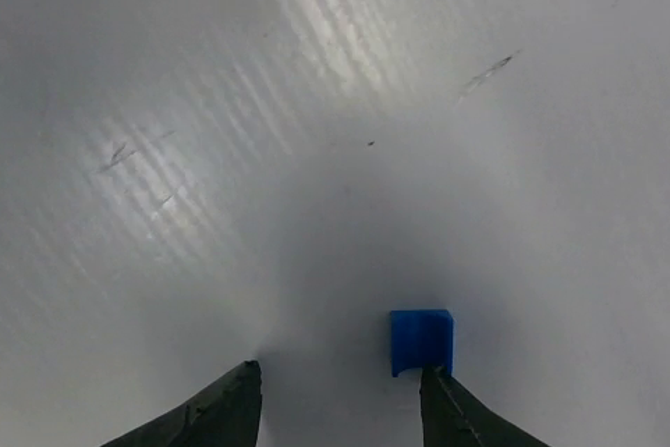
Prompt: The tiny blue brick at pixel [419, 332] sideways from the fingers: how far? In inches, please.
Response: Estimate: 0.8 inches right.

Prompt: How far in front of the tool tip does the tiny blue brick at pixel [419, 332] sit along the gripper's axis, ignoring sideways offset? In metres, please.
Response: 0.006 metres from the fingertips.

